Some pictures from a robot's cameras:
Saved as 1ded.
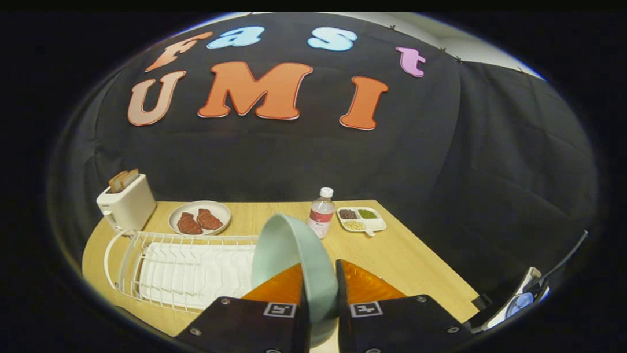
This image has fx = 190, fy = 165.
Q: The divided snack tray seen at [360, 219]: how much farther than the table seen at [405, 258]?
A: 16.9 centimetres
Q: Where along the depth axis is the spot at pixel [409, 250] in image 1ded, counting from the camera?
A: 49.0 centimetres
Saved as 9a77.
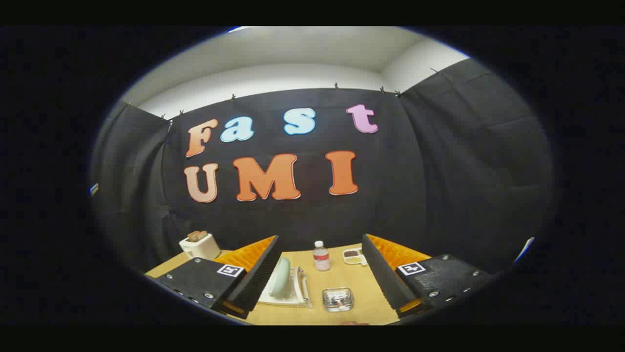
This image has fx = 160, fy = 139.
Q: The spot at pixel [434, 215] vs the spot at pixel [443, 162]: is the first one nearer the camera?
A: no
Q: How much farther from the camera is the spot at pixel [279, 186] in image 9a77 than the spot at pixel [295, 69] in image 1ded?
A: 27.5 centimetres
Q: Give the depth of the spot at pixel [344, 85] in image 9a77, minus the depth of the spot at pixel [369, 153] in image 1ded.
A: 28.9 centimetres
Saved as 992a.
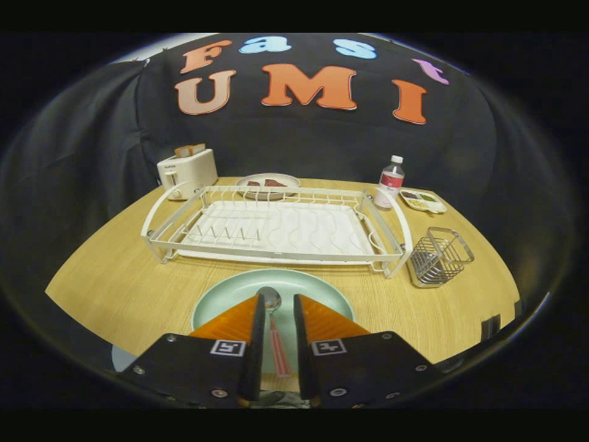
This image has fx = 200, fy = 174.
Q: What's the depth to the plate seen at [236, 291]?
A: 25.8 centimetres
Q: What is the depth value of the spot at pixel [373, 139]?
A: 66.4 centimetres
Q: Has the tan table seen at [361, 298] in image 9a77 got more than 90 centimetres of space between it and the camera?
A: no
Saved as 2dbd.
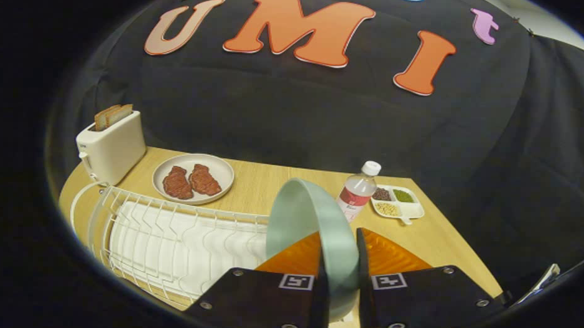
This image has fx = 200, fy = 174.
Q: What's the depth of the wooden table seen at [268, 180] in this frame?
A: 52.0 centimetres
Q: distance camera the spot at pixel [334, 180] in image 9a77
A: 81.9 centimetres
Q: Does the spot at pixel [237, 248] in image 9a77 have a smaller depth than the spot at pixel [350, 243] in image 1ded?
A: no
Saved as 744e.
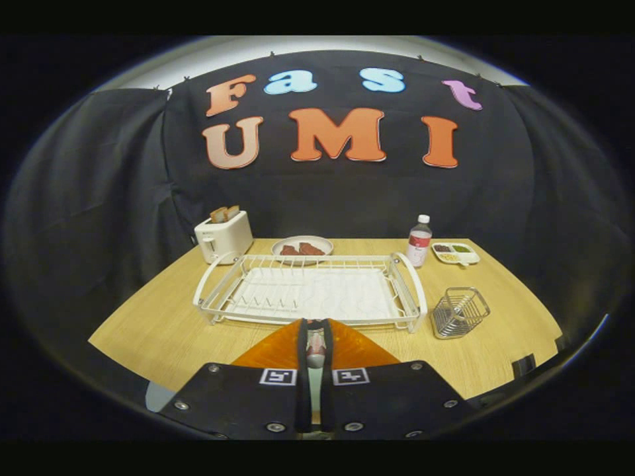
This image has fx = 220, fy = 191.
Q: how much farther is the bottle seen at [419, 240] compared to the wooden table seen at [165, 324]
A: 17.8 centimetres
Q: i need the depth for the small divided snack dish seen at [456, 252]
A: 64.2 centimetres
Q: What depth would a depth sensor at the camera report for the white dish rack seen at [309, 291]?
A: 49.4 centimetres
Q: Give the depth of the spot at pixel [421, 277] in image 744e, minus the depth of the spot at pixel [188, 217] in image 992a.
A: 11.4 centimetres
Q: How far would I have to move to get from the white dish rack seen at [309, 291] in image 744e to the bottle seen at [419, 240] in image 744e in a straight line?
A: 32.0 centimetres
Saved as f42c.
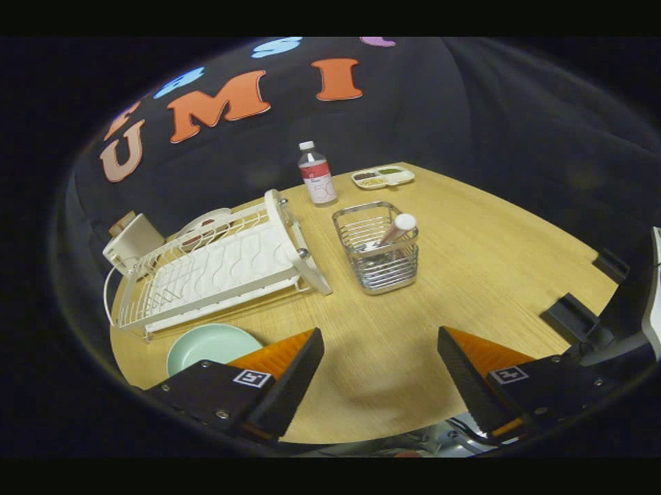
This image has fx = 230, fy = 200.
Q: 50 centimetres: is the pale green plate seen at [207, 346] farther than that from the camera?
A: no
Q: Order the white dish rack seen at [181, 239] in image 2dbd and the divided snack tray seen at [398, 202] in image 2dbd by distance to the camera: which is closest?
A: the white dish rack
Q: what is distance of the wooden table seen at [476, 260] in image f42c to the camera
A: 27.4 centimetres
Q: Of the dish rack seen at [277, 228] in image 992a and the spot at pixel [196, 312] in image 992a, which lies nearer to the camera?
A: the spot at pixel [196, 312] in image 992a
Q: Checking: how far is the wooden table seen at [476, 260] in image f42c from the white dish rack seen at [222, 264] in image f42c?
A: 43.6 centimetres
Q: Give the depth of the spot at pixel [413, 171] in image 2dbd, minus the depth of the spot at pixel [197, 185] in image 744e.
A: -18.0 centimetres
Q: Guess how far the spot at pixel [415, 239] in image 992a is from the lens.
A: 42.6 centimetres
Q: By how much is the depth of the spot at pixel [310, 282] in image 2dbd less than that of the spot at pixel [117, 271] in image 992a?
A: 19.2 centimetres
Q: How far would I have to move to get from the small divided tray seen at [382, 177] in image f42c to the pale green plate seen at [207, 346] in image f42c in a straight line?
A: 58.3 centimetres
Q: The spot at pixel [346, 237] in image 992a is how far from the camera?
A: 40.6 centimetres
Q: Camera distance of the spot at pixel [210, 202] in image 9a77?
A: 76.8 centimetres
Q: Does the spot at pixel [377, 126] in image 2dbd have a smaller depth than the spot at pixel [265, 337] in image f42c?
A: no
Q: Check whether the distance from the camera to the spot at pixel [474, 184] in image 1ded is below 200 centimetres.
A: yes
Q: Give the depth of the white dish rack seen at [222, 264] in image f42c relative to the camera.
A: 39.7 centimetres
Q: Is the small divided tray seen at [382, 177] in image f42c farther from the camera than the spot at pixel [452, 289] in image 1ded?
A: yes
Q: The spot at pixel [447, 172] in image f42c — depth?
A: 81.2 centimetres
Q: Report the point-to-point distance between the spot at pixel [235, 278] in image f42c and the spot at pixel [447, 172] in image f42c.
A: 90.0 centimetres
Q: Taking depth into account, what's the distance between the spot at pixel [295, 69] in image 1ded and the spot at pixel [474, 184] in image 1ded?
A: 94.8 centimetres
